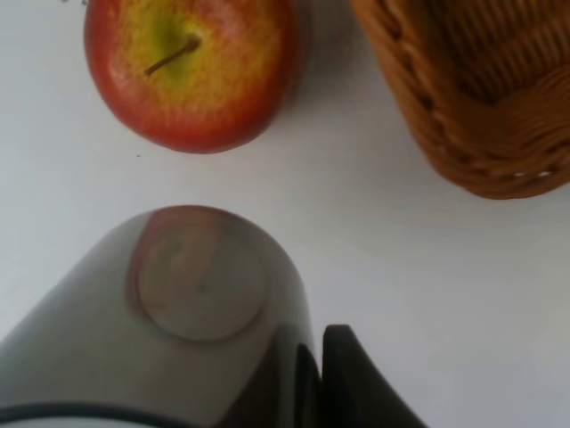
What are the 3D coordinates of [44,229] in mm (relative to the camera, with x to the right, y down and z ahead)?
(-119, 9, 270)

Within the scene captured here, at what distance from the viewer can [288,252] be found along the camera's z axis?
26.8cm

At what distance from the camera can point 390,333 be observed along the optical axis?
0.273m

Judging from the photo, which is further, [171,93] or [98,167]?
[98,167]

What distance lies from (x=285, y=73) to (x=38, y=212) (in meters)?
0.149

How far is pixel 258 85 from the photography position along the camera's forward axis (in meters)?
0.190

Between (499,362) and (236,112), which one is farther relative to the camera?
(499,362)

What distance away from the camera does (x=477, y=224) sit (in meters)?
0.265

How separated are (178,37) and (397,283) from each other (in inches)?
6.17

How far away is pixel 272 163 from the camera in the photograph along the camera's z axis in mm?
263

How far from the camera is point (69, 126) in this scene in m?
0.263

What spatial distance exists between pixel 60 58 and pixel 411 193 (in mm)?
179

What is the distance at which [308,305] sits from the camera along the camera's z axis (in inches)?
10.64

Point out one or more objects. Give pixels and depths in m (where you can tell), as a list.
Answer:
- clear grey cup (198, 285)
- wicker basket (472, 99): 0.241 m
- red apple (191, 67): 0.187 m

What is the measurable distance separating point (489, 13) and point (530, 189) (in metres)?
0.088

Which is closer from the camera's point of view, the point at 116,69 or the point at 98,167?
the point at 116,69

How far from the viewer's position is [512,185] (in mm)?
198

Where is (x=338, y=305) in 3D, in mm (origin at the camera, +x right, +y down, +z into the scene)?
(27, 47, 272)
